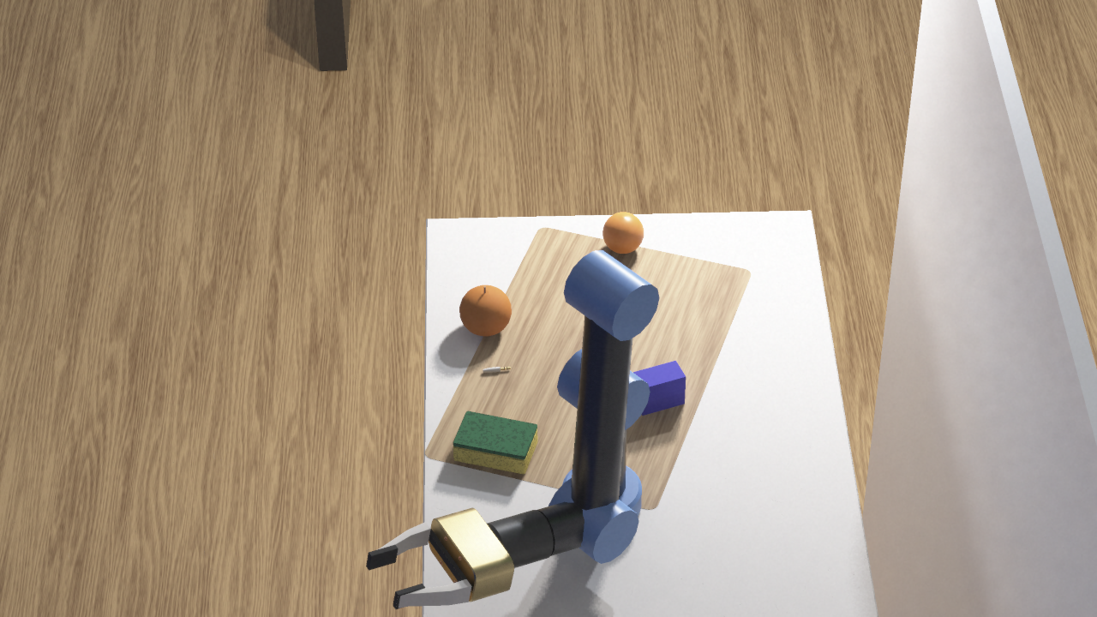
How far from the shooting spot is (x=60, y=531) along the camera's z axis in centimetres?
424.7

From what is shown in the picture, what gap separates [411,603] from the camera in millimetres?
2825

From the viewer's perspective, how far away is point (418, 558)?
4199 millimetres

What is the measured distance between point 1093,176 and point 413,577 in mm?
1661

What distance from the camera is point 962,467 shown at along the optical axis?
10.106 ft

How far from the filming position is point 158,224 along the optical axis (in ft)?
15.876

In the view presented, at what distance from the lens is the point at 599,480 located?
2923 mm

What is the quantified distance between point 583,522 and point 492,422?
0.881 feet

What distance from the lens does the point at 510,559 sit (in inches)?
112.67

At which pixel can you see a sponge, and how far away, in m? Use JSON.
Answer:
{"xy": [495, 442], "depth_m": 3.127}

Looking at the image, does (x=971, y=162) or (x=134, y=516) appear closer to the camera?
(x=971, y=162)

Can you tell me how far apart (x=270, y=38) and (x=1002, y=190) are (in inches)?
108.34

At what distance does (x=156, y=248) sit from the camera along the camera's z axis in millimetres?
4788

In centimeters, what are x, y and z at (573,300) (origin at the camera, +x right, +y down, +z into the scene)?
(2.9, -0.9, 286.2)

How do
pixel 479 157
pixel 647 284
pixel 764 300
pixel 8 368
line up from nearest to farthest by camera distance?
pixel 647 284 → pixel 764 300 → pixel 8 368 → pixel 479 157

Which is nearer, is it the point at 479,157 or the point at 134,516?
the point at 134,516

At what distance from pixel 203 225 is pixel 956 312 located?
82.67 inches

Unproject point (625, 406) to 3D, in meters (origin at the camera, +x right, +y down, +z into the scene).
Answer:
(0.089, 0.113, 2.909)
